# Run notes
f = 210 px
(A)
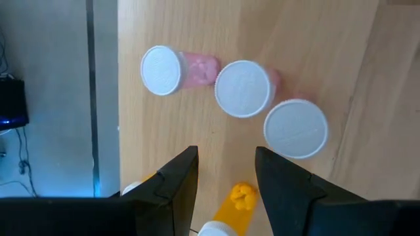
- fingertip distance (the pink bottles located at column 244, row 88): 1.4 in
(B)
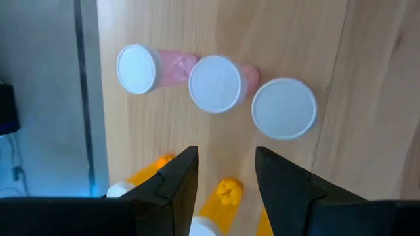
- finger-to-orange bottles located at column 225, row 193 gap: 2.9 in
